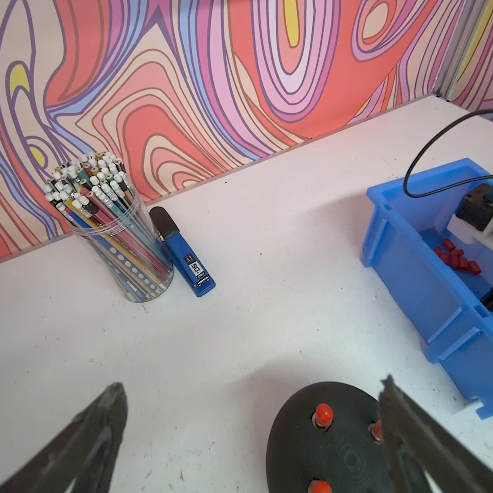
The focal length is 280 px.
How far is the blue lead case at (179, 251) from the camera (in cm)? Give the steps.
Real size ≈ 15.4 cm
Opposite edges: (151, 209), (207, 292)
Size in pixels = √((207 − 151)² + (292 − 209)²) = 100 px
Distance = focal length × real size / size in pixels = 280 × 15.4 / 100 = 43.1 cm
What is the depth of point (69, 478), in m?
0.069
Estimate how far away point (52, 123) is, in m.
0.429
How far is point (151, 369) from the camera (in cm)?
35.1
